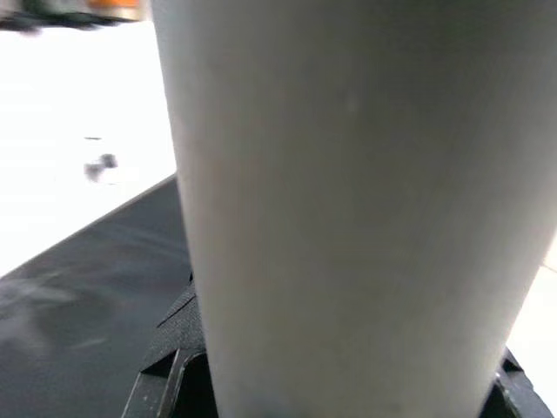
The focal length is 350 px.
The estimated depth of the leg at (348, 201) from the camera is 4.3 cm.
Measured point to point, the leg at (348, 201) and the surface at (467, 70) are 1.9 cm apart.
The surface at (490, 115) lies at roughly 4.0 cm from the camera.
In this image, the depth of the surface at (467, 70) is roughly 3.7 cm.
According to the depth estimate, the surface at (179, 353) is 6.2 cm from the camera.
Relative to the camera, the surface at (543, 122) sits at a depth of 4.1 cm.
